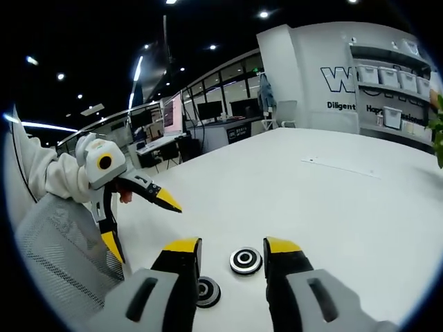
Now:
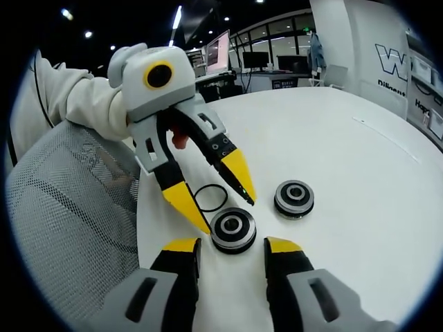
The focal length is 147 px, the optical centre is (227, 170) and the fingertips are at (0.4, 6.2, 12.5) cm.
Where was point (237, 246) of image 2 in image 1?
[208, 303]
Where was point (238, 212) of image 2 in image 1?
[204, 279]
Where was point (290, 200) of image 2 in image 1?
[242, 264]
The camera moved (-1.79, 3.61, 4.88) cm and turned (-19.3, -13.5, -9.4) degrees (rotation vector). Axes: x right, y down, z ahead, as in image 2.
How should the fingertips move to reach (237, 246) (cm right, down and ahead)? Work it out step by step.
Match in image 1: (208, 303)
Lens distortion: too large to triangulate
Estimated depth ≈ 10.9 cm
Right of the camera ≈ 0.8 cm
Down from the camera ≈ 6.3 cm
Offset = (right, down, depth) − fingertips = (0.8, 6.3, 10.9) − (0.4, 6.2, 12.5) = (0.4, 0.1, -1.6) cm
Is that point where the fingertips would close? yes
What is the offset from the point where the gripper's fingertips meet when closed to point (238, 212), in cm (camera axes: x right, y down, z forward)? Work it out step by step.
Match in image 1: (204, 279)
Lens distortion: too large to triangulate
Estimated depth ≈ 13.2 cm
Right of the camera = (x − centre x) × depth / focal length = (238 − 227) × 13.2 / 147 = 1.0 cm
Down from the camera = (y − centre y) × depth / focal length = (212 − 170) × 13.2 / 147 = 3.8 cm
Offset = (right, down, depth) − fingertips = (1.0, 3.8, 13.2) − (0.4, 6.2, 12.5) = (0.6, -2.4, 0.7) cm
Is that point where the fingertips would close? no
